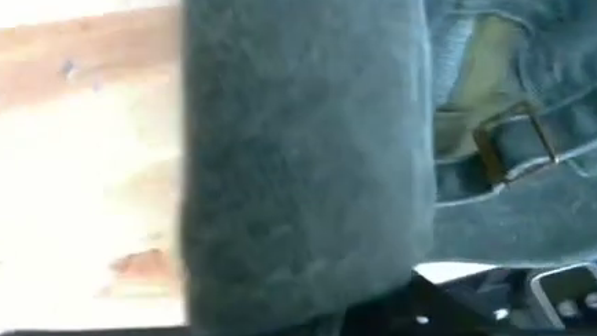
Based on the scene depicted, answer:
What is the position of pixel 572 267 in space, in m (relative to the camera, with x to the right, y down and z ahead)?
(0.167, 0.061, 0.277)

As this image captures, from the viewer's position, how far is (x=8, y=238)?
0.434ft

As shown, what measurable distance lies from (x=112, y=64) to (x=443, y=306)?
83mm

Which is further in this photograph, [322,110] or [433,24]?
[433,24]

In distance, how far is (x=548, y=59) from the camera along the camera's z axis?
13.6 cm

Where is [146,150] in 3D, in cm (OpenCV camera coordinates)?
(-4.2, -0.5, 12.2)

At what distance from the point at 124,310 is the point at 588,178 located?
19.1 cm

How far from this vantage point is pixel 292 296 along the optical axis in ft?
0.225

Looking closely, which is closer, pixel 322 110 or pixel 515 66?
pixel 322 110

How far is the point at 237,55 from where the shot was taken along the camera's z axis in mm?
76

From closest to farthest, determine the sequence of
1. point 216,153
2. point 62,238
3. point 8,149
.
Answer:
point 216,153
point 8,149
point 62,238

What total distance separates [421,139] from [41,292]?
14.6 centimetres

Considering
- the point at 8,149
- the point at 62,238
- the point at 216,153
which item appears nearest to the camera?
the point at 216,153

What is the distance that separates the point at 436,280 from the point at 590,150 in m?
0.129

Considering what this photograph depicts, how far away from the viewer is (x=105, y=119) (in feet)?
0.358

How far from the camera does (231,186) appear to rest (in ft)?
0.243

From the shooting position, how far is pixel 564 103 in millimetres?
145

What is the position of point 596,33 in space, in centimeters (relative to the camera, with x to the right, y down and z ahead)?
(8.7, -3.9, 13.1)

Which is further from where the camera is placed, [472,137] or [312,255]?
[472,137]

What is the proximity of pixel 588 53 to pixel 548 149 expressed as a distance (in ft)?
0.102

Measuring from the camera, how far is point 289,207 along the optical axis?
0.076 metres

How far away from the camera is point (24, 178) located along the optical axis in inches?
4.61
